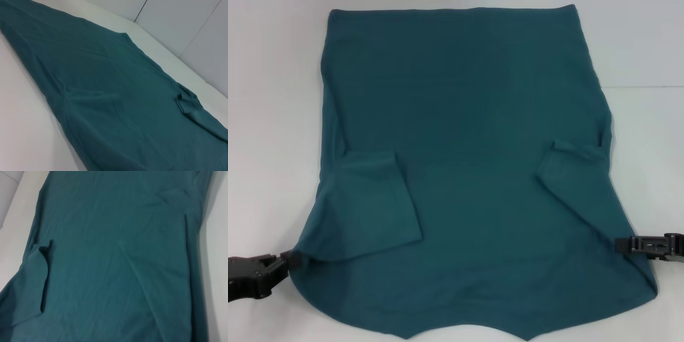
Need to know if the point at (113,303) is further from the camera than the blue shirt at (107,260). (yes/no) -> no
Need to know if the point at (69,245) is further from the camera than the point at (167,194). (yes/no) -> yes
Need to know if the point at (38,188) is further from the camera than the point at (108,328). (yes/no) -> yes
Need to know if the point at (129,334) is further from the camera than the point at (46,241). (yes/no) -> no
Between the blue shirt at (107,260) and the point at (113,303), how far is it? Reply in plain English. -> A straight line from the point at (113,303) to the blue shirt at (107,260) would be 2.8 inches long.
